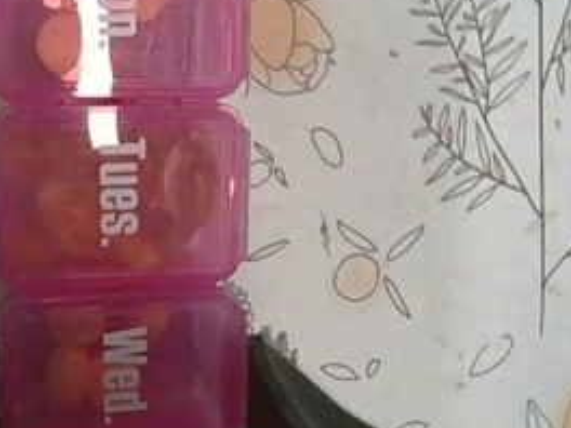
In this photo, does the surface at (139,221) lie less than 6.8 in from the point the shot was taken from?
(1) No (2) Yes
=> (2)
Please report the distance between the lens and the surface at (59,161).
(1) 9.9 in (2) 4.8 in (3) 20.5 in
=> (2)
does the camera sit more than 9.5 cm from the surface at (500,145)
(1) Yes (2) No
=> (1)
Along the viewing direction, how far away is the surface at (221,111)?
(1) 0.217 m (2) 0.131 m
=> (2)
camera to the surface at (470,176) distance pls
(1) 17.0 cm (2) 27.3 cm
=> (1)
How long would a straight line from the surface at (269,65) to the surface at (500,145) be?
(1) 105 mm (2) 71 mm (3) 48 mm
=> (3)
